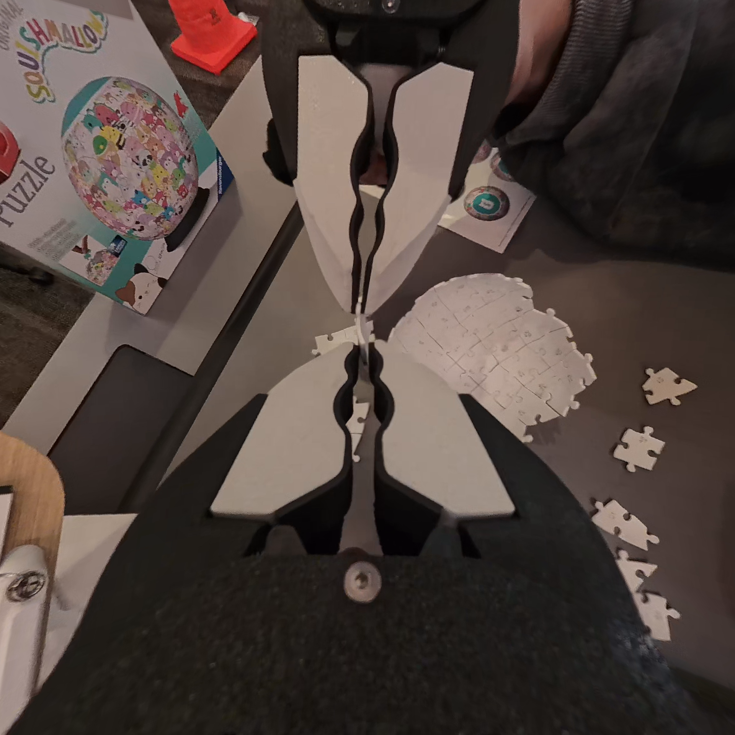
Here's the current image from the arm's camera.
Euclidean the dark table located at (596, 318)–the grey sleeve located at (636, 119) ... 6 inches
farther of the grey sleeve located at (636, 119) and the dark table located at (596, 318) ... the dark table
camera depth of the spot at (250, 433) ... 3 inches
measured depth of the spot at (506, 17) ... 4 inches
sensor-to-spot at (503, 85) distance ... 4 inches
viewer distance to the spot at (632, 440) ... 10 inches
